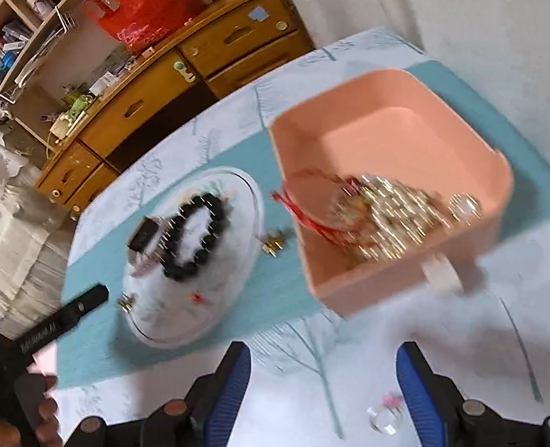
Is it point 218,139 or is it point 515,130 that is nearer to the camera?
point 515,130

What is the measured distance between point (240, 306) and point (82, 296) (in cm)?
13.5

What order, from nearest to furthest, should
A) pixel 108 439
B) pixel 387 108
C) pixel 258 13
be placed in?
pixel 108 439 → pixel 387 108 → pixel 258 13

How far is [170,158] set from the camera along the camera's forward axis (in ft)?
1.421

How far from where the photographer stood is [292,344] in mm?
193

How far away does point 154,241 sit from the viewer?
0.344m

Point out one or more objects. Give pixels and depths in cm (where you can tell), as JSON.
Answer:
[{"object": "red cord", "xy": [307, 218]}, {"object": "pink box", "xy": [422, 133], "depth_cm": 22.8}, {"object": "small clear ring", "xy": [385, 416]}, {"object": "gold chain", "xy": [392, 218]}]

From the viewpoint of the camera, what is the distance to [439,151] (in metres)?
0.210

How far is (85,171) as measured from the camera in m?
1.042

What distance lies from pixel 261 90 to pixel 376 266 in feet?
1.130

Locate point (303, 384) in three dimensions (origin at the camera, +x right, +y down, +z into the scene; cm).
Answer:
(1.6, 10.2, 17.5)

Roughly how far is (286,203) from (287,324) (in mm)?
82

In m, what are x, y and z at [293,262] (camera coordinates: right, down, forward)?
(0.014, 0.029, 0.227)

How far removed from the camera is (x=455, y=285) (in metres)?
0.133

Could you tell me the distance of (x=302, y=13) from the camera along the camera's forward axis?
674 millimetres

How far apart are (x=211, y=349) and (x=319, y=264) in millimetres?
120

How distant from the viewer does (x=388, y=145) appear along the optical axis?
9.44 inches

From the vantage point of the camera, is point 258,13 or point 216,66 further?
point 216,66
